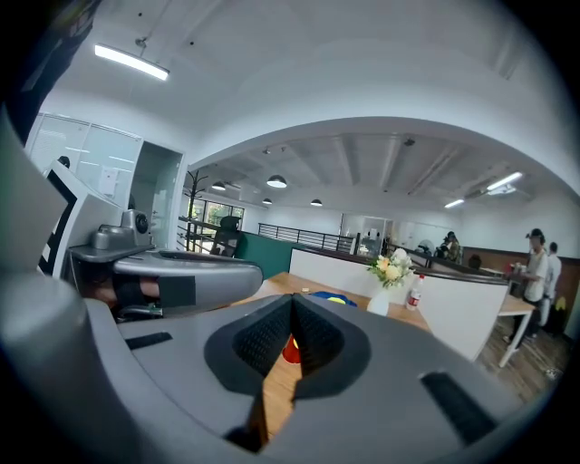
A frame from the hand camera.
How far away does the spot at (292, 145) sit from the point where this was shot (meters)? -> 3.42
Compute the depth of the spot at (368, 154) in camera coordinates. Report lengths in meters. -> 3.21
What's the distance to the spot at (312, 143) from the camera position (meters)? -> 3.25
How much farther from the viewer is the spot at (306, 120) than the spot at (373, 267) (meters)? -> 0.56
